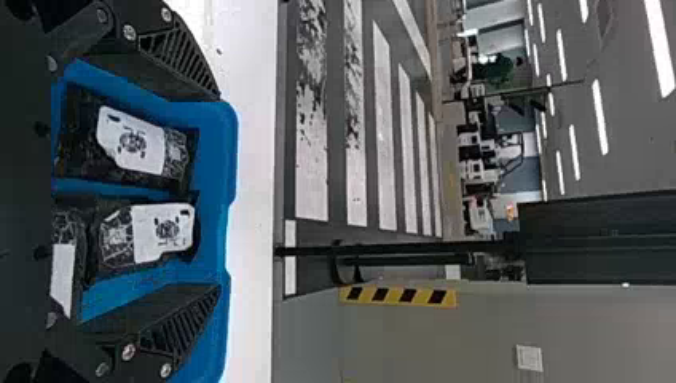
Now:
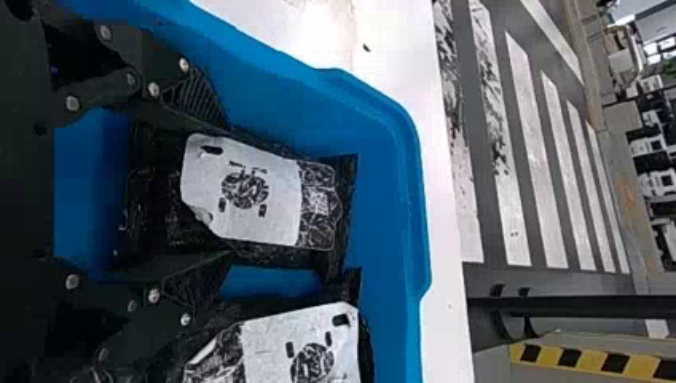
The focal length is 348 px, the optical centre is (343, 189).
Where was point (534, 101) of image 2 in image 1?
[390, 88]
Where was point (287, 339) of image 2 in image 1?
[155, 216]
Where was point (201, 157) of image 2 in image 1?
[108, 121]
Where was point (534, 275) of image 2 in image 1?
[368, 234]
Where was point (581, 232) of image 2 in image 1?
[410, 202]
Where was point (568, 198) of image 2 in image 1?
[404, 174]
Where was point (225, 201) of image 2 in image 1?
[121, 148]
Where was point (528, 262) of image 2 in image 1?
[364, 223]
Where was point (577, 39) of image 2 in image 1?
[432, 40]
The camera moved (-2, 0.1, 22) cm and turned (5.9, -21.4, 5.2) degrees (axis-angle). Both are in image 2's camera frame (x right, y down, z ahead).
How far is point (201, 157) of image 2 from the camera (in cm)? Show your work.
Same point in image 1: (108, 121)
Lens distortion: small
Without the rotation = (108, 121) rotated by (-5.9, 21.4, -5.2) degrees = (264, 178)
Shift in x = 264 - 201 = 63 px
Pixels from centre = 264 - 343 = -79 px
Depth = (focal length * move right - pixels from centre * move ahead) / shift = (348 * (-2) - (-79) * 22) / 63 = (-696 - (-1738)) / 63 = 1042 / 63 = 16.5 cm
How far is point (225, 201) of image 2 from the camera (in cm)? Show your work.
Same point in image 1: (121, 148)
Lens distortion: small
Without the rotation = (121, 148) rotated by (-5.9, 21.4, -5.2) degrees = (274, 200)
Shift in x = 274 - 225 = 49 px
Pixels from centre = 274 - 343 = -69 px
Depth = (focal length * move right - pixels from centre * move ahead) / shift = (348 * (-2) - (-69) * 22) / 49 = (-696 - (-1518)) / 49 = 822 / 49 = 16.8 cm
